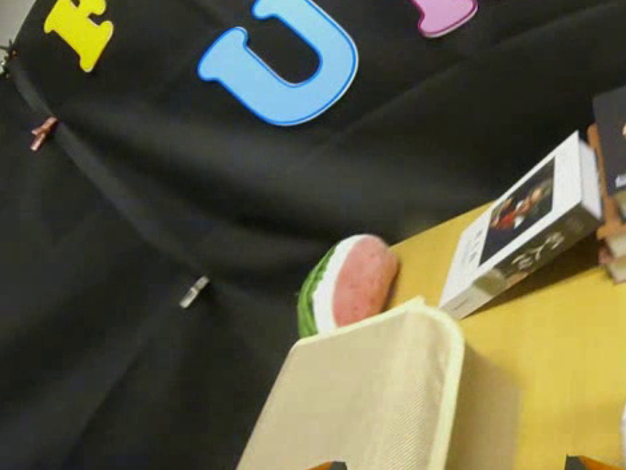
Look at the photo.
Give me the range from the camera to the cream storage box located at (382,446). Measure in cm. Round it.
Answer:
24 cm.
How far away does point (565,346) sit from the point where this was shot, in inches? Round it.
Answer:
15 in.
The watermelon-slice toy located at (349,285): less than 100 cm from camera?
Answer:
Yes.
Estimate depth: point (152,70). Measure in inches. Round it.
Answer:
38 in.
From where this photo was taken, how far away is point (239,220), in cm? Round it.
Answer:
115 cm.
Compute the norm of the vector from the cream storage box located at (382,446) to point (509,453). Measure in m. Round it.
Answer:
0.16 m.
